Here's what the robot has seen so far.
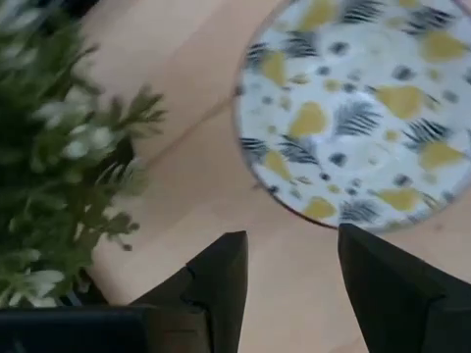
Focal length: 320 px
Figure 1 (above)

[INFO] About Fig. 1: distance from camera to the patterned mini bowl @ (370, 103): 0.186 m
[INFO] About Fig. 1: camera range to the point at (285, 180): 0.180 m
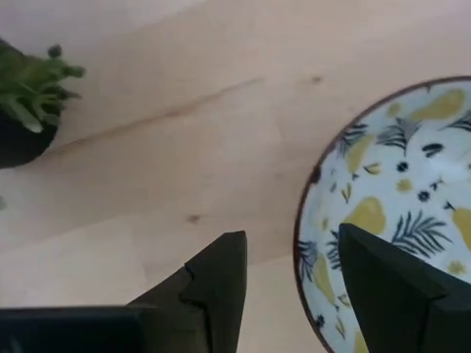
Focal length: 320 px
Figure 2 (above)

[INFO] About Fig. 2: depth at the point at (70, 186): 0.189 m
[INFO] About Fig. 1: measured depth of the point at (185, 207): 0.238 m
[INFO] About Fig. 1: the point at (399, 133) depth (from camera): 0.181 m
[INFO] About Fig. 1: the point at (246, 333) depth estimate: 0.232 m
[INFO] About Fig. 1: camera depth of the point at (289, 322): 0.223 m
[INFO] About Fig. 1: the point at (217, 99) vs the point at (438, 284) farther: The point at (217, 99)
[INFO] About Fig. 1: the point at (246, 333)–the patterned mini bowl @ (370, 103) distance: 0.182 m
